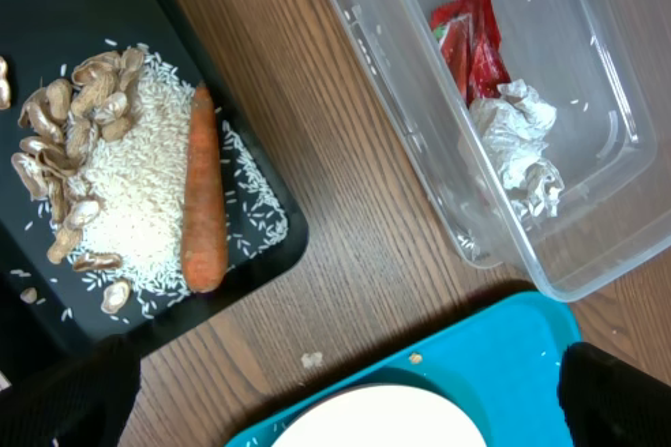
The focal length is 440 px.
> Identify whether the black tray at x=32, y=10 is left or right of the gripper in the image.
left
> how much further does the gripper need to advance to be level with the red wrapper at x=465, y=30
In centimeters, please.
roughly 24.0 cm
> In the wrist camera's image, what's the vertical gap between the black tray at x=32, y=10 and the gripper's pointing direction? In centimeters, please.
up by 6.1 cm
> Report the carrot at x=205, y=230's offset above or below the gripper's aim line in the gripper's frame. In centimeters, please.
down by 5.9 cm
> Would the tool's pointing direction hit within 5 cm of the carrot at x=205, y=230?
no
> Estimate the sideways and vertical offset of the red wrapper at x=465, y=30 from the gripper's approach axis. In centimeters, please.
right by 7.5 cm / up by 4.6 cm
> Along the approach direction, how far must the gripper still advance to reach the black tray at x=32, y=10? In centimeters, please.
roughly 20.6 cm
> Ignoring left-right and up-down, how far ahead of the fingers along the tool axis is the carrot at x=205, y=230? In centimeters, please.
roughly 16.0 cm
